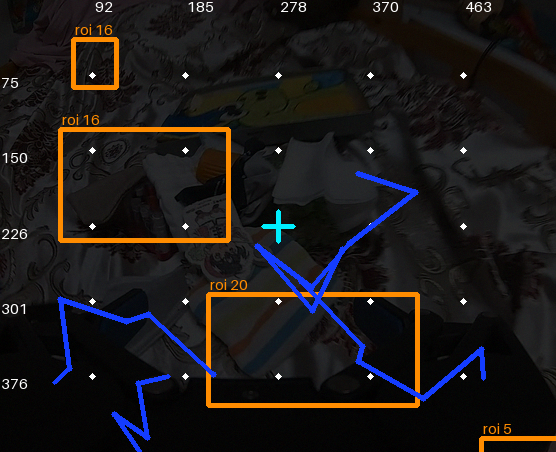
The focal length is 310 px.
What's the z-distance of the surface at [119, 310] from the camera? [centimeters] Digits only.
10.0
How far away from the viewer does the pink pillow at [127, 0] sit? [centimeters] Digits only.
94.8
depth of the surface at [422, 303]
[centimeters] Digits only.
30.0
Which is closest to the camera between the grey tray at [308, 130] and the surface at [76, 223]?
surface at [76, 223]
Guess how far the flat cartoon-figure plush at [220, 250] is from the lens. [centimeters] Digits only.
28.7
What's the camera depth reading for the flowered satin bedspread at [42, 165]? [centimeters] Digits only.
46.2
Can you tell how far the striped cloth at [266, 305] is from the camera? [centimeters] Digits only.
27.7
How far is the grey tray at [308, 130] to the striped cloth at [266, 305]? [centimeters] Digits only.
33.4
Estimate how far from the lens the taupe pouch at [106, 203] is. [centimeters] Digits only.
31.7
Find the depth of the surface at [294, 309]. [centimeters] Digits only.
27.9
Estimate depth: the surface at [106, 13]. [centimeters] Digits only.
89.9
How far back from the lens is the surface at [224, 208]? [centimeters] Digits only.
30.9
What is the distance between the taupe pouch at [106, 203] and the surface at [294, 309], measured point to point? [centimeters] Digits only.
23.4
